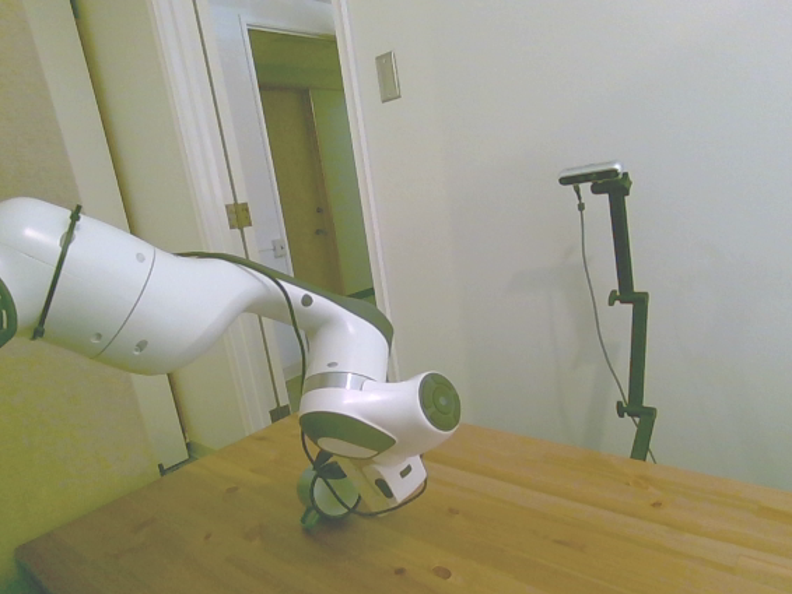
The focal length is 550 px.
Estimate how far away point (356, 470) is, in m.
0.768
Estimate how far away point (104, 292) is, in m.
0.415
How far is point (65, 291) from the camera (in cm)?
40.1
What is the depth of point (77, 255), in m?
0.404
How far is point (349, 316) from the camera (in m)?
0.633
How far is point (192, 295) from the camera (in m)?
0.466
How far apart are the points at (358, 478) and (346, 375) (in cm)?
23.4
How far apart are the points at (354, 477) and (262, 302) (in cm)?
32.2
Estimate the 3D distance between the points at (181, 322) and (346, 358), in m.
0.198
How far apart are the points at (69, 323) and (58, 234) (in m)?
0.066
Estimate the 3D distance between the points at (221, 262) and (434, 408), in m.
0.266
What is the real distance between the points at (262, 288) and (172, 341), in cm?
12.0
